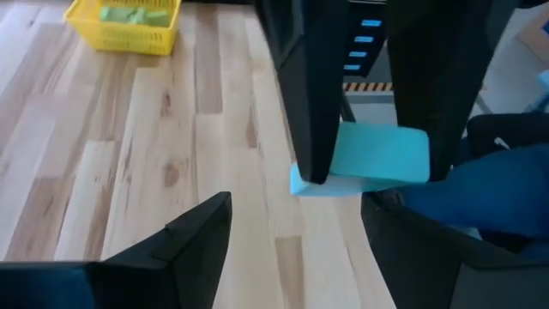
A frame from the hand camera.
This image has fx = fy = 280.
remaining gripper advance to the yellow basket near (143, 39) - 14.7 inches
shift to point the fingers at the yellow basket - Left by 8.7 inches and up by 3.2 inches
